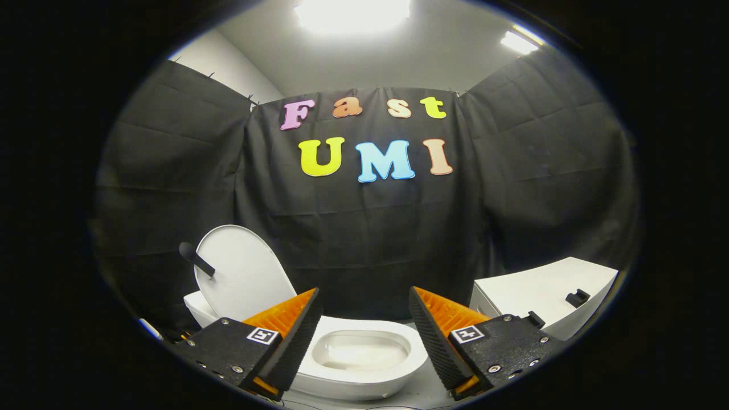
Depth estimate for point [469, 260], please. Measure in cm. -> 111.3
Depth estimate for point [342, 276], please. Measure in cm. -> 108.4
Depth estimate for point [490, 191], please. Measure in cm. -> 101.8
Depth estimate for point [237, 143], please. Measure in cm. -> 103.0
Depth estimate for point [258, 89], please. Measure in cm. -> 140.5
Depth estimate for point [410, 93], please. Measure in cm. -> 121.9
